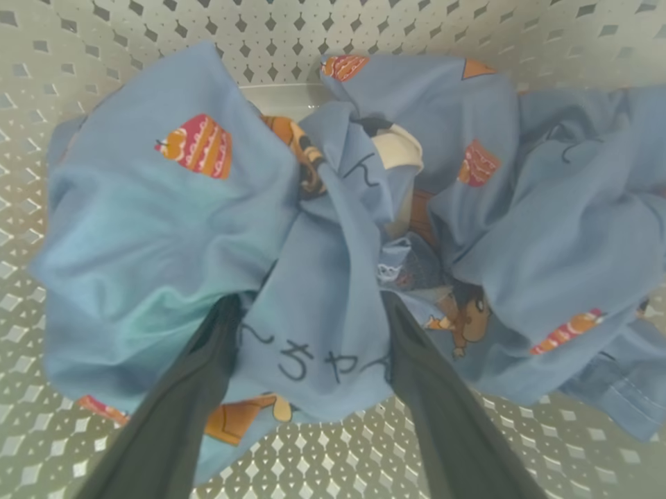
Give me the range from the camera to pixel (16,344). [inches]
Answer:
5.4 inches
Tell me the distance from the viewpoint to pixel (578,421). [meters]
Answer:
0.166 meters
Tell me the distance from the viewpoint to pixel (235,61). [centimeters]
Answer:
14.1 centimeters
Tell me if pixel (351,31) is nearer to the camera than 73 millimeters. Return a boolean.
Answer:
false
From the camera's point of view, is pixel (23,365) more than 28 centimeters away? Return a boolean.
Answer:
false
